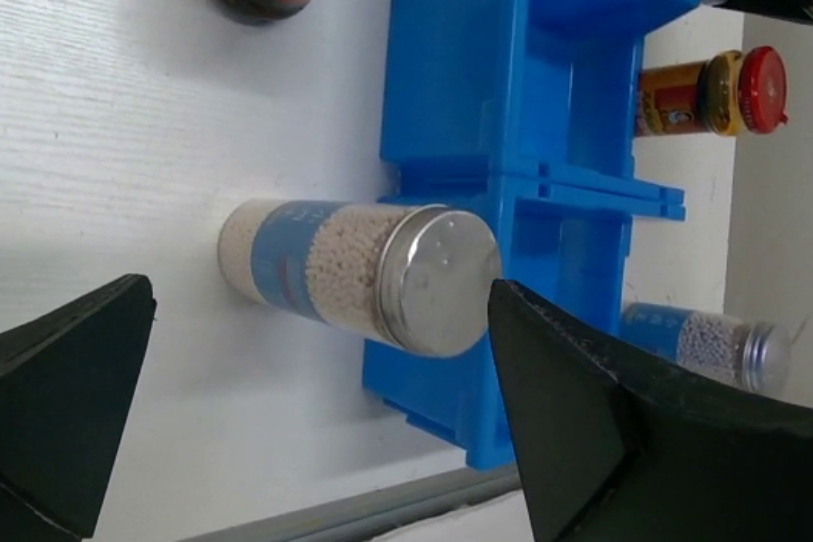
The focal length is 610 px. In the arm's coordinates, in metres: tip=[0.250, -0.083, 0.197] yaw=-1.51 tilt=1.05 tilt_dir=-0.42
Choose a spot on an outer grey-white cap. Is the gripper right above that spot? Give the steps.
Outer grey-white cap: at (440, 263)
Where the gripper would land: (94, 254)
Offset right in the image: about 0.081 m
Offset up in the image: about 0.001 m
Image right, in the arm's axes = (cos(yaw), sin(yaw)) = (cos(-1.51), sin(-1.51)) = (0.061, -0.998)
Image up, in the arm's axes = (-sin(yaw), cos(yaw)) = (0.998, 0.061)
Move = offset right * image right + offset up * image up = 0.081 * (0.061, -0.998) + 0.001 * (0.998, 0.061) = (0.006, -0.081) m
Goal = tip + move = (0.250, -0.083) + (0.006, -0.081) = (0.256, -0.164) m
Length of the move = sqrt(0.006^2 + (-0.081)^2) = 0.081 m
Lined up (within 0.02 m)? 0.081 >= 0.02, so no
